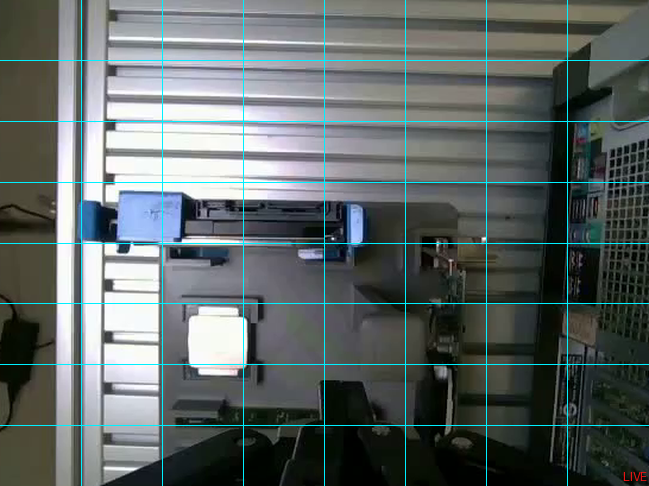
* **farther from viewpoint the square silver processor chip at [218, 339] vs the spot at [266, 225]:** square silver processor chip at [218, 339]
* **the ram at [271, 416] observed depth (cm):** 34
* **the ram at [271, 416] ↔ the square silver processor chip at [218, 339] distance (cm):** 7
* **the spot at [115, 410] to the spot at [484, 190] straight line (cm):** 33
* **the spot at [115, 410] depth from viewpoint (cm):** 35
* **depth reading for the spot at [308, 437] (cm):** 10
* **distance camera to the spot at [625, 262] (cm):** 27
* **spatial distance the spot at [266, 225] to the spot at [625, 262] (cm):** 21
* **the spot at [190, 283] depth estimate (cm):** 34
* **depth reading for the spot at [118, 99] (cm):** 35
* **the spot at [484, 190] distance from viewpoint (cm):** 35
